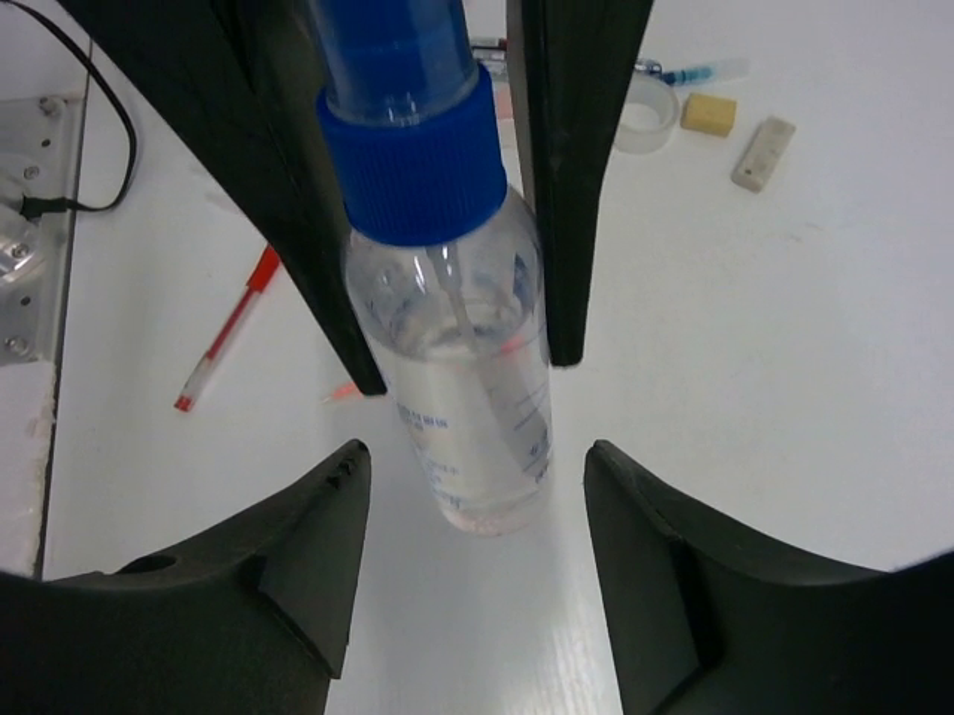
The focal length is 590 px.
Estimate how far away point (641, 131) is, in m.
0.385
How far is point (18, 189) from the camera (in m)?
0.366
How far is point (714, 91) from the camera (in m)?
0.410
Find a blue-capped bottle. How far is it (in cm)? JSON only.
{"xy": [441, 256], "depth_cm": 7.8}
